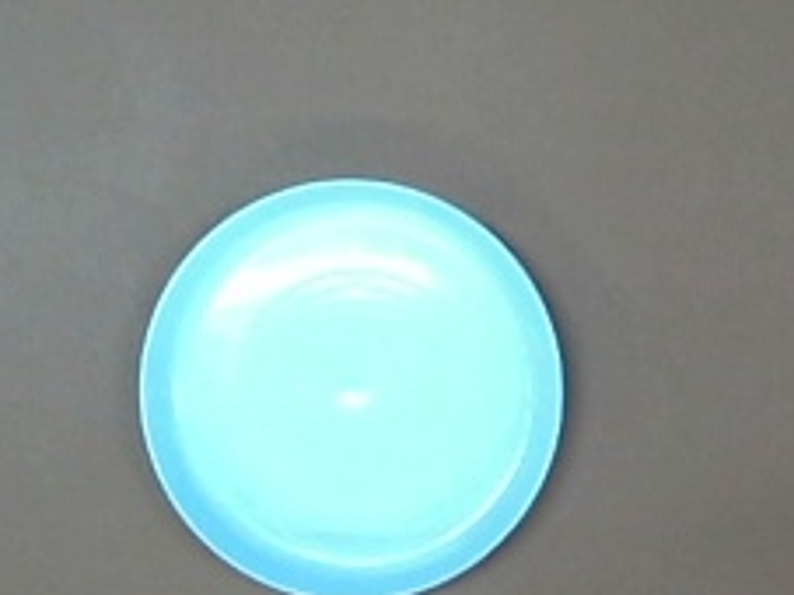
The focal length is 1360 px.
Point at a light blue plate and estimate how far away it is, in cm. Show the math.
Pixel: (351, 376)
Edges: (141, 390), (561, 390)
Size in pixels = 561 - 141 = 420 px
Physical size: about 18.5 cm
Depth = focal length * physical size / size in pixels = 1360 * 18.5 / 420 = 59.9 cm
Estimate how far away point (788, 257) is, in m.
0.613
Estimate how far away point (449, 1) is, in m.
0.605
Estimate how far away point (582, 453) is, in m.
0.616
